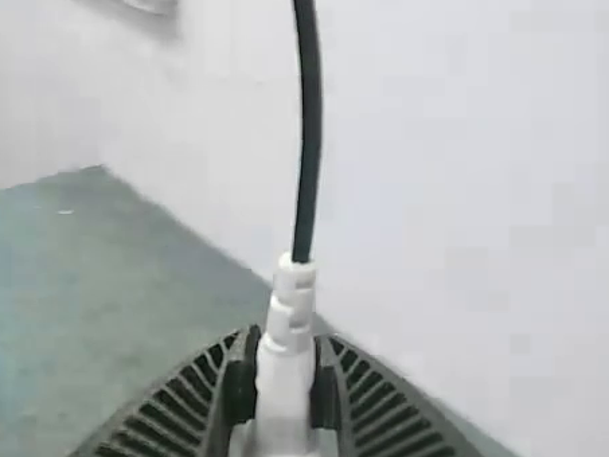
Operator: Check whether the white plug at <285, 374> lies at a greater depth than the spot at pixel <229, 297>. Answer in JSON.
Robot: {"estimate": false}
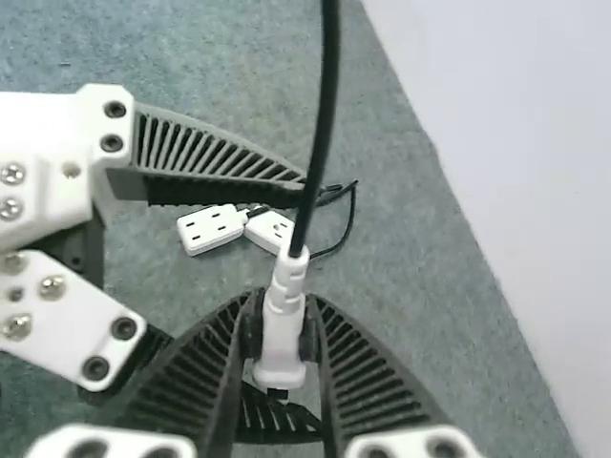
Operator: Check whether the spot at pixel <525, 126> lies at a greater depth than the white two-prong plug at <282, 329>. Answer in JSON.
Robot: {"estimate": true}
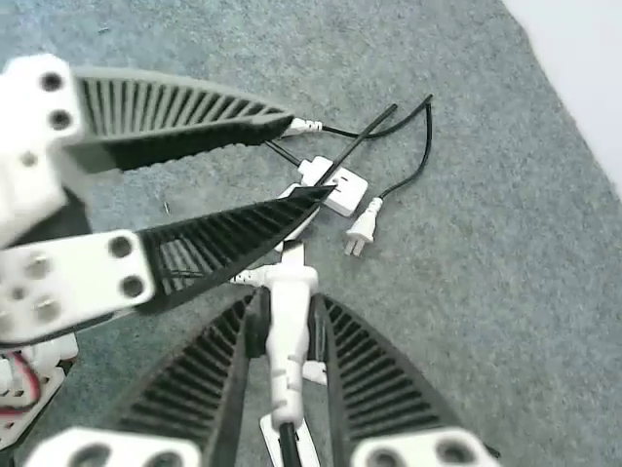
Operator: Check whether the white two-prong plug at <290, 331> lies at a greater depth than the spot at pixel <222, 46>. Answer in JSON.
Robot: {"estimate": false}
